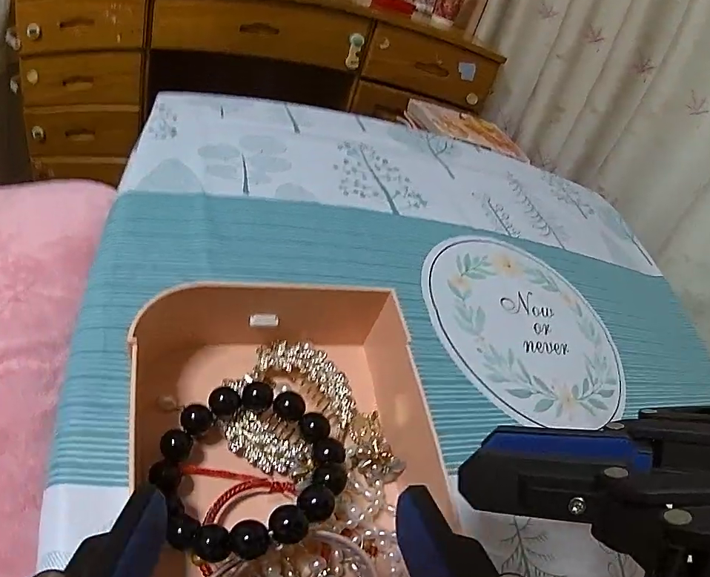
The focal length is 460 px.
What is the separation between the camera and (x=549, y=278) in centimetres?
40.9

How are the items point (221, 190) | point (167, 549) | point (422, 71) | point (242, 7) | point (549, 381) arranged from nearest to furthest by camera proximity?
point (167, 549) < point (549, 381) < point (221, 190) < point (242, 7) < point (422, 71)

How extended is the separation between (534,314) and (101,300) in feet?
1.05

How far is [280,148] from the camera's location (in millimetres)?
420

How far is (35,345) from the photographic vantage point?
0.33 m

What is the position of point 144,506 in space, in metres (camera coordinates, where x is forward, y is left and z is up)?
(0.089, 0.048, -0.050)

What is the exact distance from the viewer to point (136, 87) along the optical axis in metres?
0.94

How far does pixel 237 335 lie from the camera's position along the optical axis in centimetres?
23.5

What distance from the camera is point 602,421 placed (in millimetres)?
302

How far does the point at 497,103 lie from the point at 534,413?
3.452 feet

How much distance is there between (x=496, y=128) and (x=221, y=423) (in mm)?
1039

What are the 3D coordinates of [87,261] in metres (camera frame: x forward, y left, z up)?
(0.416, 0.272, 0.038)

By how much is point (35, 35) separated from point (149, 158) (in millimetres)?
834

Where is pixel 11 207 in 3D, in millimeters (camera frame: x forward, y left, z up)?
(442, 410, 124)

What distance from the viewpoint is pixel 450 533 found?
0.288 ft

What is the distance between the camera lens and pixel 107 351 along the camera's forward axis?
0.22 meters

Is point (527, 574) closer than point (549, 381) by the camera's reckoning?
Yes

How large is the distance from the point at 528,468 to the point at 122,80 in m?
1.14

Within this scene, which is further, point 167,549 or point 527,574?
point 527,574

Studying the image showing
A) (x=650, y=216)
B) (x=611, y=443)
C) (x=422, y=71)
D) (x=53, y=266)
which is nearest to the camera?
(x=611, y=443)

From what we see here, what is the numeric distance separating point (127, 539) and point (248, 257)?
0.24 meters

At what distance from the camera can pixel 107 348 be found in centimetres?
21.9

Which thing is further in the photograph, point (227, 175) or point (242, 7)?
point (242, 7)
